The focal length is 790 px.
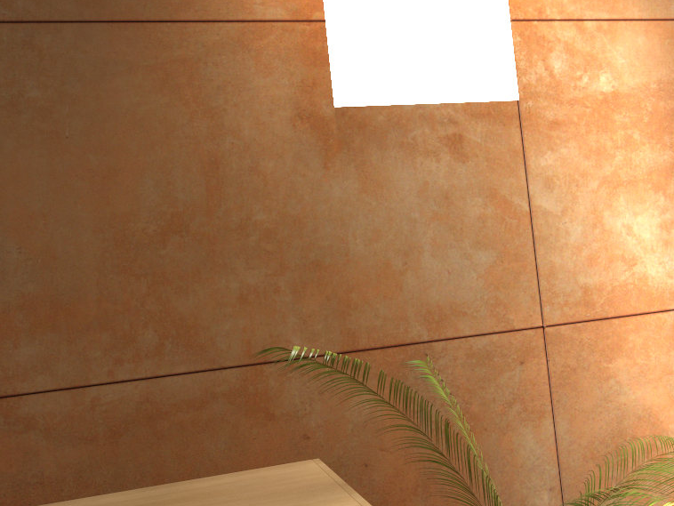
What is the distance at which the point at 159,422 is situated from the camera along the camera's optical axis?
7.04ft

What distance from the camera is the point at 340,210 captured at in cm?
230

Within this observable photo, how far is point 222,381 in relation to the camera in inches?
86.2

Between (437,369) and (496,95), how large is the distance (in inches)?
37.1

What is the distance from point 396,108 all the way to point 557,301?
78 cm

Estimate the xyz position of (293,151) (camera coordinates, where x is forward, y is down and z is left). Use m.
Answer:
(2.28, -0.29, 0.12)

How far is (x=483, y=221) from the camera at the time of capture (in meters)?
2.40

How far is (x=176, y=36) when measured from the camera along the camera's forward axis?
7.29 ft

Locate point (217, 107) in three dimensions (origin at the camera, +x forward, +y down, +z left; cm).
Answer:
(224, -41, 33)

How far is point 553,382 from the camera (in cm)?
242

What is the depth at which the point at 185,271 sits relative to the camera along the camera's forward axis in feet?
7.17

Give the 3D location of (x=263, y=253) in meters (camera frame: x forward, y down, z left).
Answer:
(2.24, 0.00, 0.21)

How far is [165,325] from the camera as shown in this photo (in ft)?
7.11

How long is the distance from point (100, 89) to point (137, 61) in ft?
0.41

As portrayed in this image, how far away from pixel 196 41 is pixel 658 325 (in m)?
1.69

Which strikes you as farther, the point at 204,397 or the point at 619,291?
the point at 619,291

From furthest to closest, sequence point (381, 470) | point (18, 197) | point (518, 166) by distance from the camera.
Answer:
point (518, 166)
point (381, 470)
point (18, 197)

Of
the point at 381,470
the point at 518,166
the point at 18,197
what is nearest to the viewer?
the point at 18,197

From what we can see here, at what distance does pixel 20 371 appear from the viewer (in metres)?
2.08

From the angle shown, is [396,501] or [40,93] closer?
[40,93]

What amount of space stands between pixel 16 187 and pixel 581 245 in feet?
5.43

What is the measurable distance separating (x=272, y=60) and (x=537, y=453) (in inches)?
56.0

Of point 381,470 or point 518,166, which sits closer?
point 381,470
